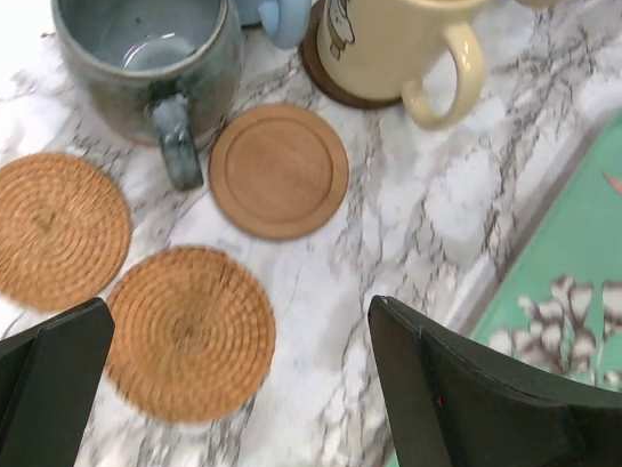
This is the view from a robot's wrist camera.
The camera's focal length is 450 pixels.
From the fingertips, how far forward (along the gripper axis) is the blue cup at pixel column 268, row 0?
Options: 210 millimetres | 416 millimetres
210 millimetres

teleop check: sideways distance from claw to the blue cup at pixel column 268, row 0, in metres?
0.014 metres right

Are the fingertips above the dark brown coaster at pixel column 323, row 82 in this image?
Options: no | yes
no

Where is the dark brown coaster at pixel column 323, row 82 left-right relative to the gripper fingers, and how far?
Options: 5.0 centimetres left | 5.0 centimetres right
5.0 centimetres right

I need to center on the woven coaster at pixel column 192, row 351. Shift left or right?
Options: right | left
left

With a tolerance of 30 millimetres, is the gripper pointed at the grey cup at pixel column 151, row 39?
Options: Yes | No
No

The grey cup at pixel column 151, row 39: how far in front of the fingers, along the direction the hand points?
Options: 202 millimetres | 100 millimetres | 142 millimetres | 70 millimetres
202 millimetres

